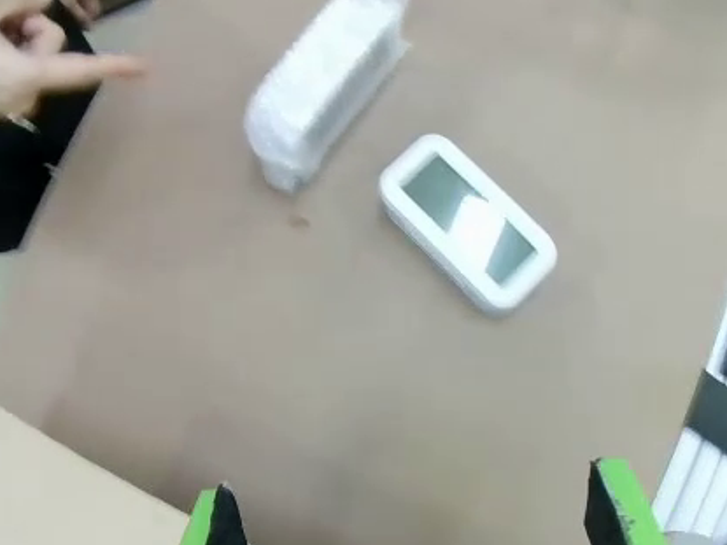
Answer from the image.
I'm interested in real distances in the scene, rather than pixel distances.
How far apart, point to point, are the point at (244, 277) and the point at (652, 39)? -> They're about 40.1 cm apart.
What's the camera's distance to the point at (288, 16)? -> The point at (288, 16) sits about 50.4 cm away.
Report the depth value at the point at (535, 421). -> Close to 43.5 cm.
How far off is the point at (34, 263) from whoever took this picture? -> Maybe 47.3 cm.
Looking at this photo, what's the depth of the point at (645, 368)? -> 43.8 cm or so.
